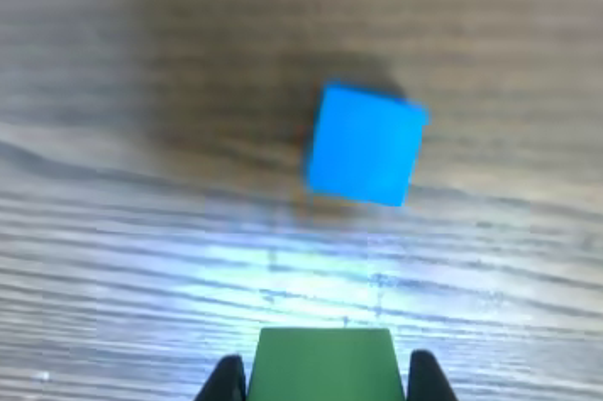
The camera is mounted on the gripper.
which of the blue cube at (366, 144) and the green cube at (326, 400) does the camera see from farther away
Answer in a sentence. Of the blue cube at (366, 144) and the green cube at (326, 400), the more distant from the viewpoint is the blue cube.
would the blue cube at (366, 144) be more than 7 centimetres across no
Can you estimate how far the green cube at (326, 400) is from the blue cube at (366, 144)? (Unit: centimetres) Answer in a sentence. From the blue cube at (366, 144) to the green cube at (326, 400) it is 7.3 centimetres.
